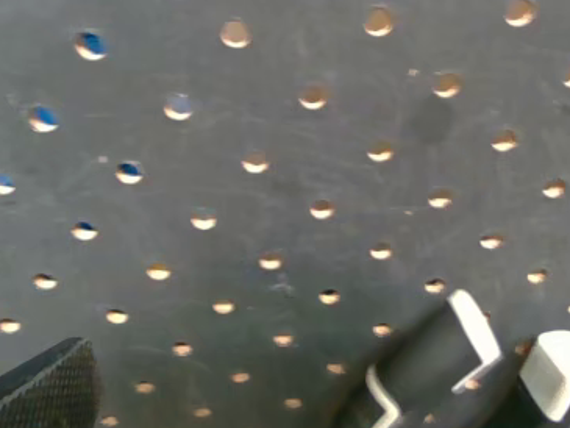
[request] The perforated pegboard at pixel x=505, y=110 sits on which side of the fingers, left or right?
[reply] right
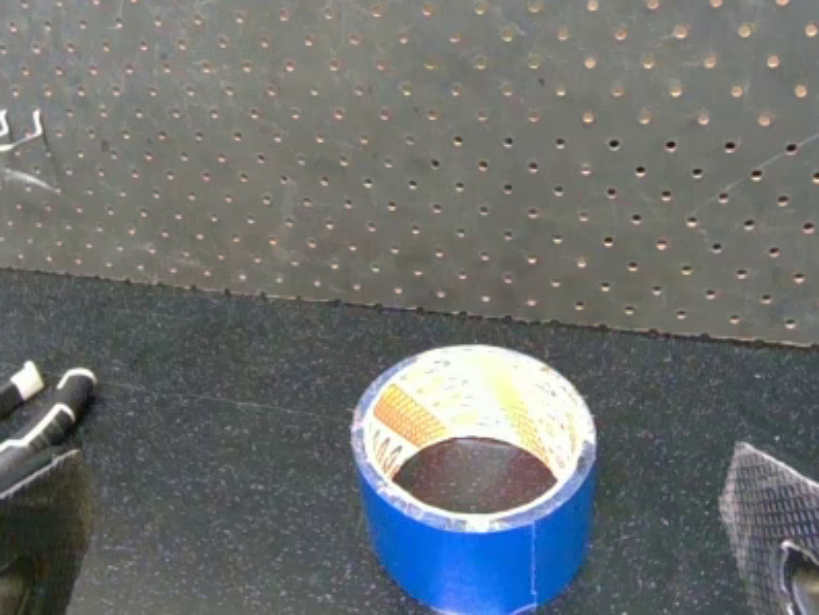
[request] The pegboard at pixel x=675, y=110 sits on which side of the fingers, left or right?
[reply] right
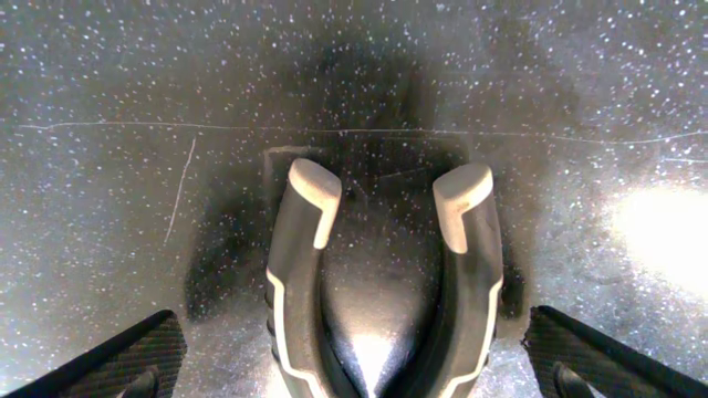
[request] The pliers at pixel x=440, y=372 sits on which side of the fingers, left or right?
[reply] right
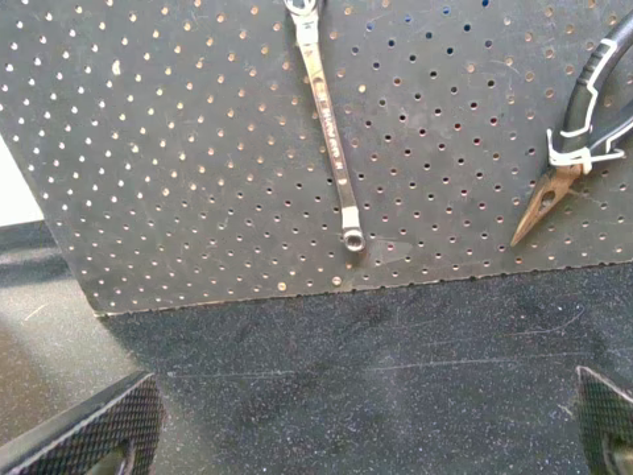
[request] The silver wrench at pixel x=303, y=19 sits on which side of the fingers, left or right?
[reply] left
